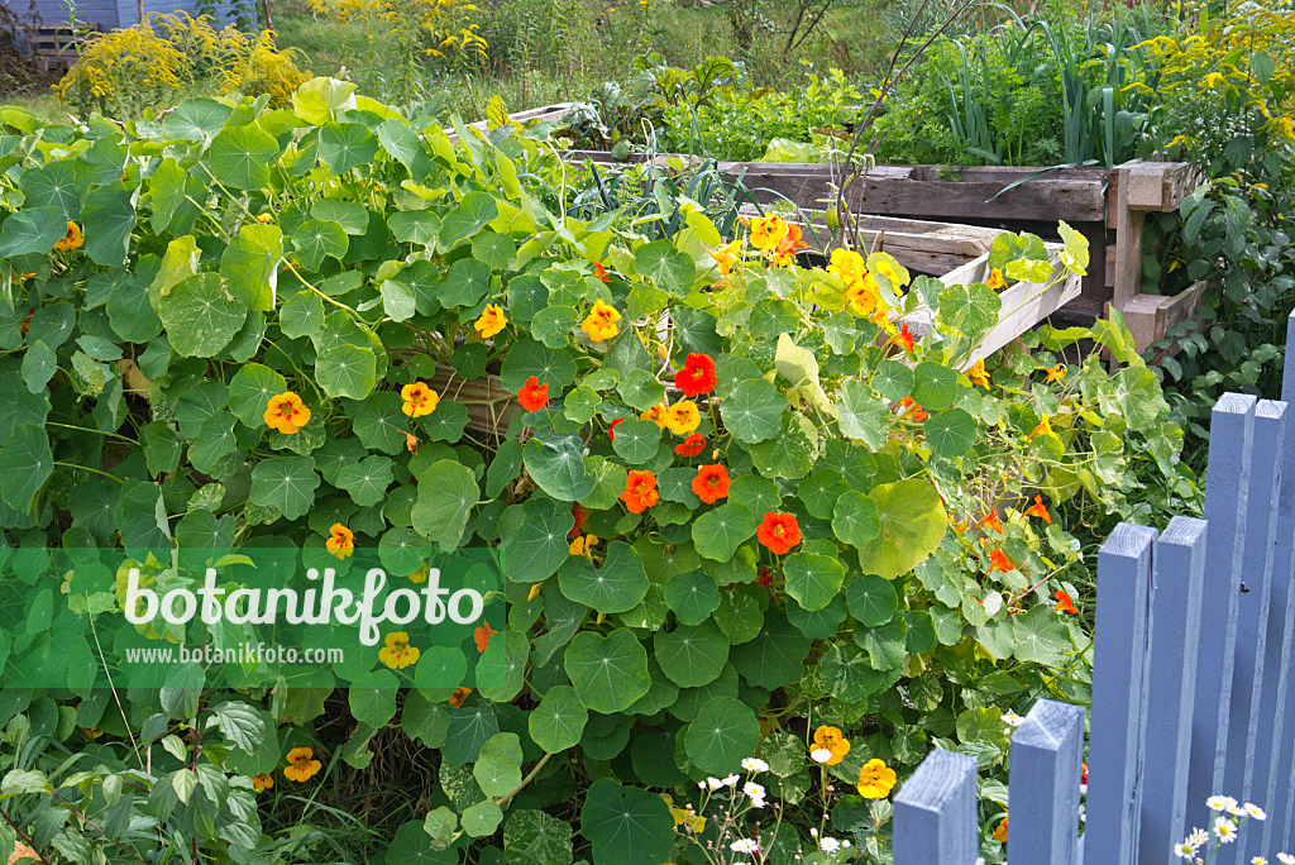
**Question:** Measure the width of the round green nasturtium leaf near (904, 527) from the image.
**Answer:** 0.11 metres

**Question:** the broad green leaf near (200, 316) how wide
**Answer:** 0.08 metres

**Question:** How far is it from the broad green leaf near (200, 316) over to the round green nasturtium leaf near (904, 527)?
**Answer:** 0.78 metres

